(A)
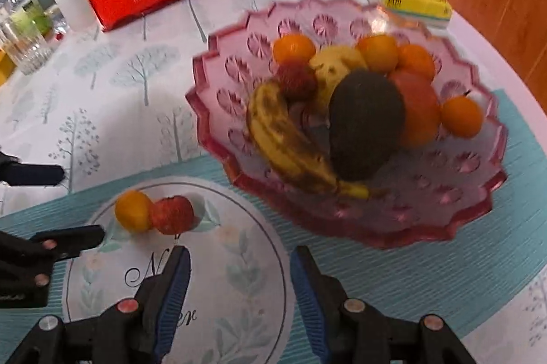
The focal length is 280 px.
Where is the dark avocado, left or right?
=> right
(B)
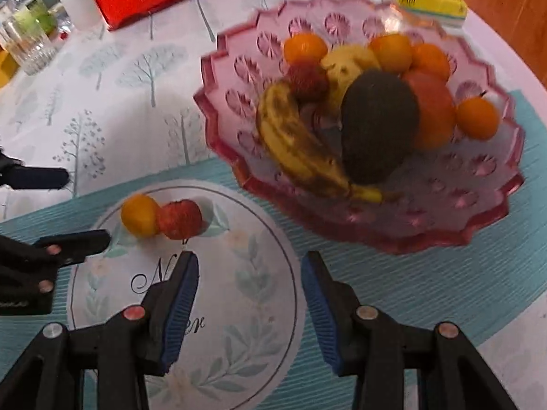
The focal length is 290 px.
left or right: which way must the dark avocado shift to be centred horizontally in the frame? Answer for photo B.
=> left
